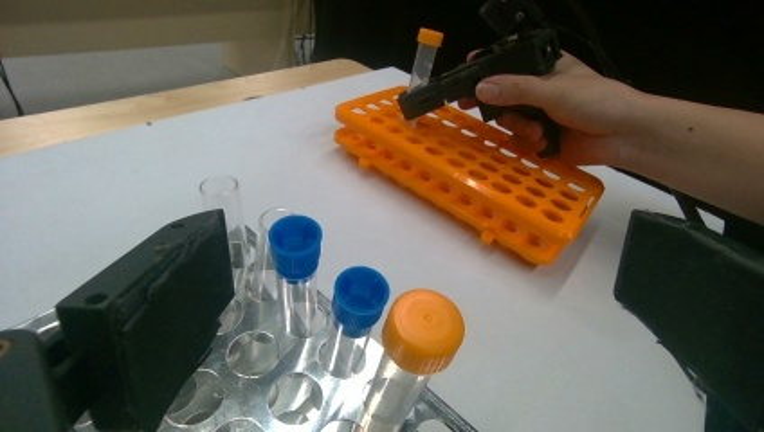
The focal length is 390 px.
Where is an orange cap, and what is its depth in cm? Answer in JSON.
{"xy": [422, 330], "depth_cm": 10.2}
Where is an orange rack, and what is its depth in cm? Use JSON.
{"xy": [523, 197], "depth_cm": 31.7}
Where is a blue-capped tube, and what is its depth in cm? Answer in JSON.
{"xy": [296, 234], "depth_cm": 12.6}
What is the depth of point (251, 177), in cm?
34.9
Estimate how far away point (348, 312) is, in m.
0.110
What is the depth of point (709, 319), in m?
0.070
